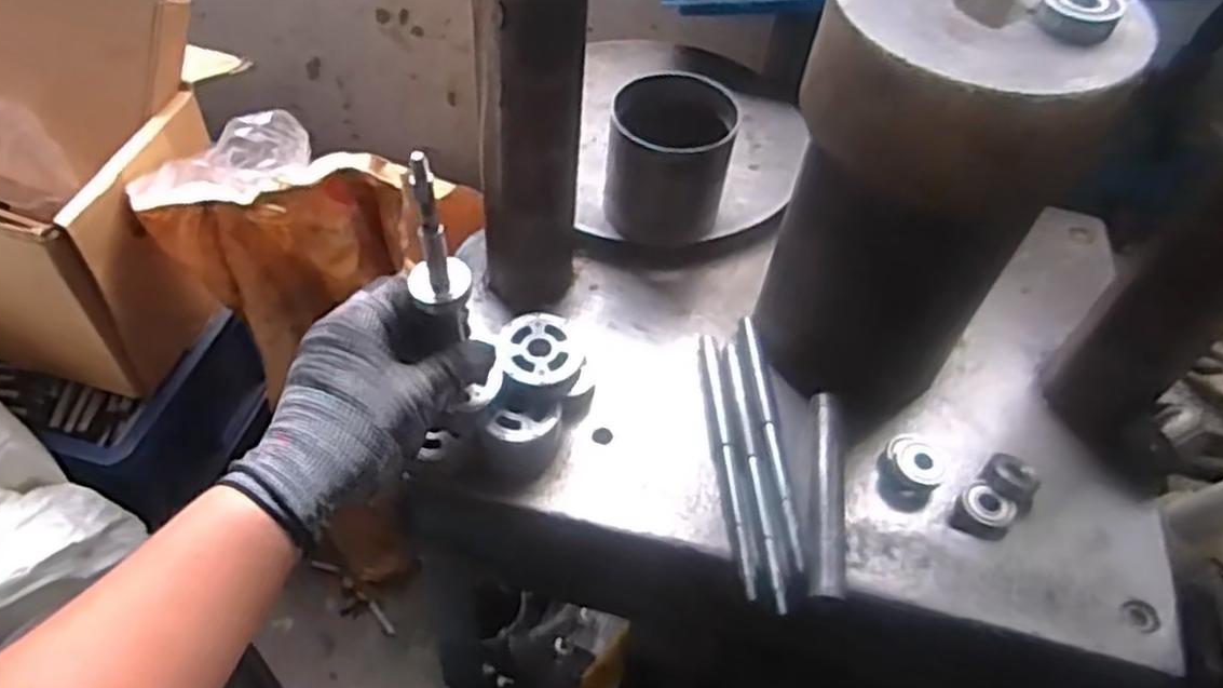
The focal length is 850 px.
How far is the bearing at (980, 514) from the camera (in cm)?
52.6
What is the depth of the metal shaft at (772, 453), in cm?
54.8
